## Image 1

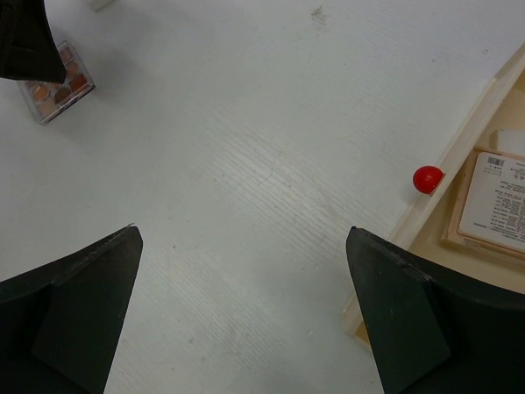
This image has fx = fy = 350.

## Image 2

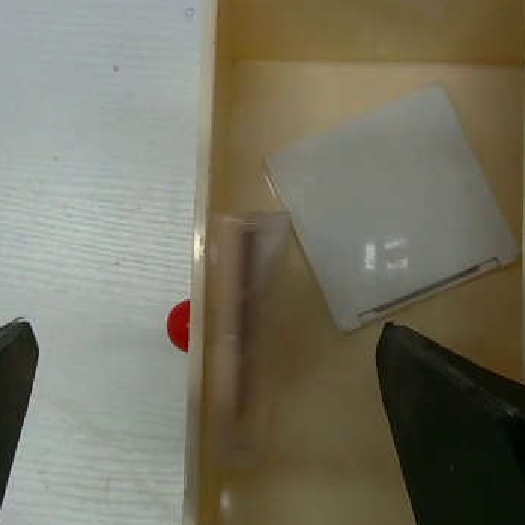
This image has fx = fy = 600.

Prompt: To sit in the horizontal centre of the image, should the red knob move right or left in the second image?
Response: right

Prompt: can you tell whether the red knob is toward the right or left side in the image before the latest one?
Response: right

